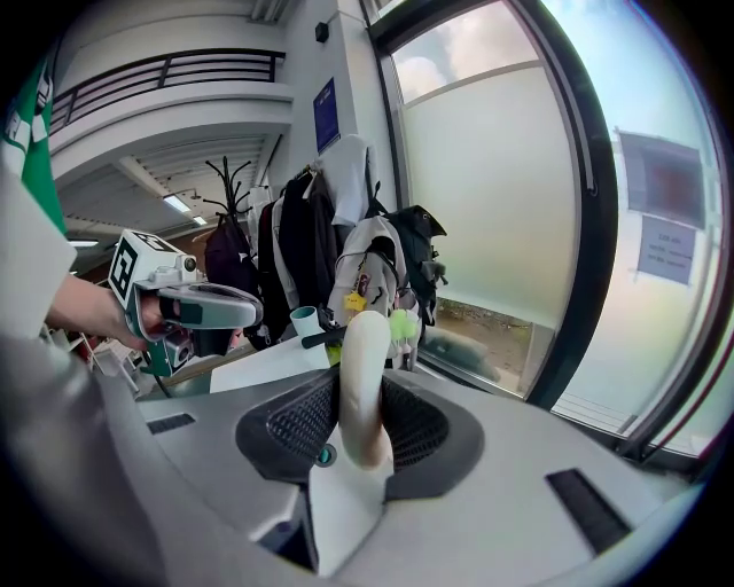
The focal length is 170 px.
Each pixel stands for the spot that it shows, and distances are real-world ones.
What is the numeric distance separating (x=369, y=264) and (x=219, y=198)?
4.87 m

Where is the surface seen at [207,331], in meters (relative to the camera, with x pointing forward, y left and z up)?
(0.163, 0.190, -0.053)

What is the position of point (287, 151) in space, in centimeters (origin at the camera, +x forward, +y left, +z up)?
(149.9, 83.9, 147.8)

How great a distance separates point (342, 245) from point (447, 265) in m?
0.61

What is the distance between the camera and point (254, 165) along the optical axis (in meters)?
2.42

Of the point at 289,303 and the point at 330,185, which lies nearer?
the point at 330,185

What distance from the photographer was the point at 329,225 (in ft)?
2.59

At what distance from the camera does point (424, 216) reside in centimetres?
60.9

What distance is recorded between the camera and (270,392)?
63mm

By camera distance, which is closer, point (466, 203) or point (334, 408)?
point (334, 408)

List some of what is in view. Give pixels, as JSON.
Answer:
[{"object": "soap", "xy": [365, 378]}]

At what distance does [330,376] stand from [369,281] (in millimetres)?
525

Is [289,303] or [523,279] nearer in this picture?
[523,279]

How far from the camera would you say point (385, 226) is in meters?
0.60

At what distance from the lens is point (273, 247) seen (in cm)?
91.6

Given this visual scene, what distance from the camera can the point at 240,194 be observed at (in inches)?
137.18

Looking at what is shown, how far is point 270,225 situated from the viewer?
961 mm

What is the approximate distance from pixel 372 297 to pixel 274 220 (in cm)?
72.7
